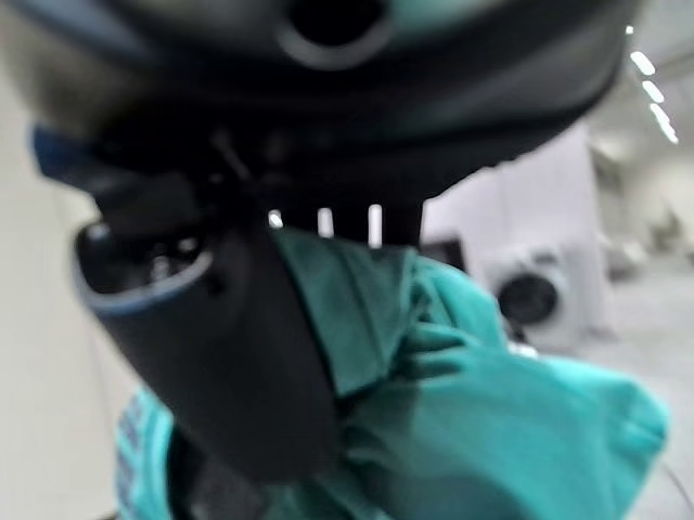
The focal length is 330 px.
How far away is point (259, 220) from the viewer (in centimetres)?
6.1

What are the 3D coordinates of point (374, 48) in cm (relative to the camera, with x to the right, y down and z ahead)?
(0.4, -2.9, 4.3)

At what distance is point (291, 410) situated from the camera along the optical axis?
65 mm

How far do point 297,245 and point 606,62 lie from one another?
0.06 metres

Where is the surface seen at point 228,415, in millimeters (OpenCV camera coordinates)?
(-23, 28, 63)

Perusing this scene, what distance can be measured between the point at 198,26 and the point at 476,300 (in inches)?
3.32

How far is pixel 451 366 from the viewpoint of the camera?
7.6cm

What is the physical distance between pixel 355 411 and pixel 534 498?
0.141 feet

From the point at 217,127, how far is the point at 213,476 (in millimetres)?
77

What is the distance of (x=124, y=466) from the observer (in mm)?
94

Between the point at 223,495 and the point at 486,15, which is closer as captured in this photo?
the point at 486,15

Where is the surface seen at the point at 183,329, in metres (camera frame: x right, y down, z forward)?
(-0.027, 0.010, 0.055)

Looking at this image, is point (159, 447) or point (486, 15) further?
point (159, 447)

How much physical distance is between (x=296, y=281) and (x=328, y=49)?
0.127ft

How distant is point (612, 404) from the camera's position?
8.1 centimetres

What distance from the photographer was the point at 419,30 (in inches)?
1.65

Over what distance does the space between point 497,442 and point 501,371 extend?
0.02m

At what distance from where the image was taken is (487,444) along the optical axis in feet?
0.24

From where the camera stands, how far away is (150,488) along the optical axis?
3.22 inches

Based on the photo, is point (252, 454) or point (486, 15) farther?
point (252, 454)

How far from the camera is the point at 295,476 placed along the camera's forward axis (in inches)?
2.83
